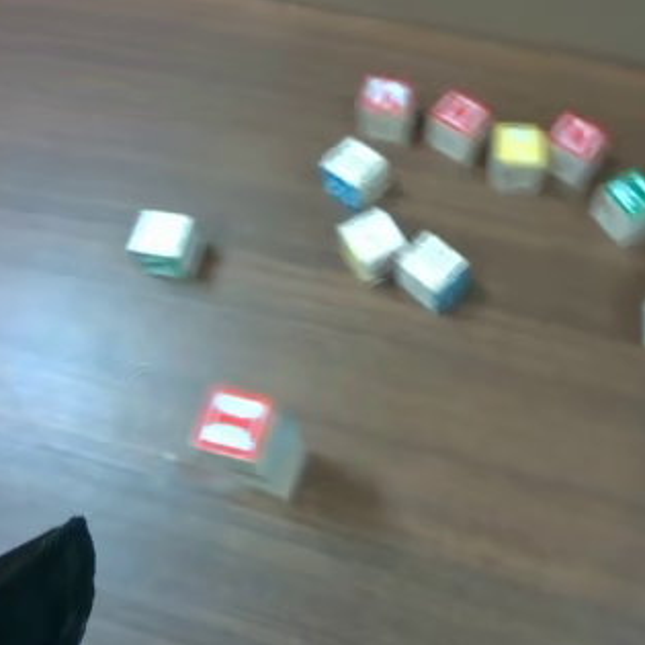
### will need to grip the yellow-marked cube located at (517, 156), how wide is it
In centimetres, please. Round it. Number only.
4

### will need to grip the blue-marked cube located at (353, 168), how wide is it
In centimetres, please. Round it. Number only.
4

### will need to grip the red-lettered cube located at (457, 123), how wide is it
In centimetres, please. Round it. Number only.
4

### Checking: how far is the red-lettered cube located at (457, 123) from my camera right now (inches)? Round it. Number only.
18

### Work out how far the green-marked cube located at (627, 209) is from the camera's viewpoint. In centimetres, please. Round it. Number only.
42

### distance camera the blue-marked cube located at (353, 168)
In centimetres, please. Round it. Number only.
43

